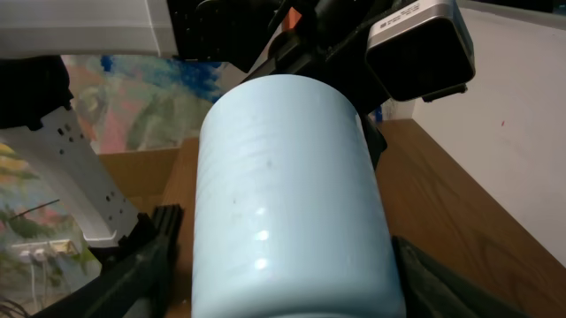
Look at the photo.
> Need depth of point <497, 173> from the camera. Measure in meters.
about 0.656 meters
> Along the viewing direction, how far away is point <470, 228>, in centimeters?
about 60.2 centimeters
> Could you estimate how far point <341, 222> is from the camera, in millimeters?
about 75 millimeters
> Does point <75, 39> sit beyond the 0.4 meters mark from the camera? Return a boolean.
false
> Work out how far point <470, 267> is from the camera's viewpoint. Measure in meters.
about 0.526 meters
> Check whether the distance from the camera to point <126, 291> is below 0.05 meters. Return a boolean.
false
